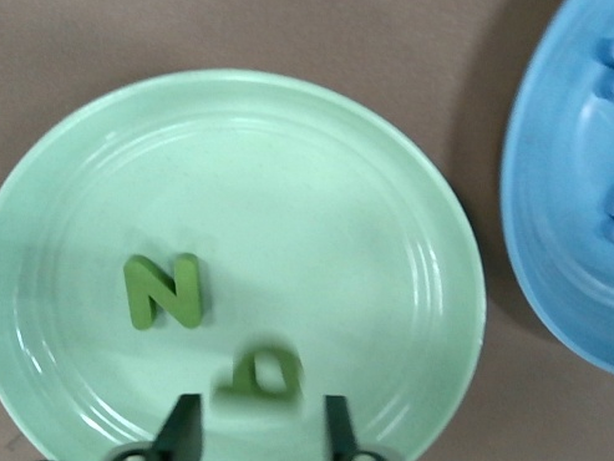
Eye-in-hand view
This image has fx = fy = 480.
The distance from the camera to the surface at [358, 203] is 20 cm.
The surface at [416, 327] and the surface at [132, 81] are 15 cm apart.
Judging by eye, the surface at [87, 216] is 19 cm from the camera.
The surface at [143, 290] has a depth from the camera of 19 cm.
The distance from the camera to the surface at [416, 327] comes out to 21 cm.
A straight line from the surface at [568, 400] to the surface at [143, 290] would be 21 cm long.
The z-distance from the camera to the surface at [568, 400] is 24 cm.
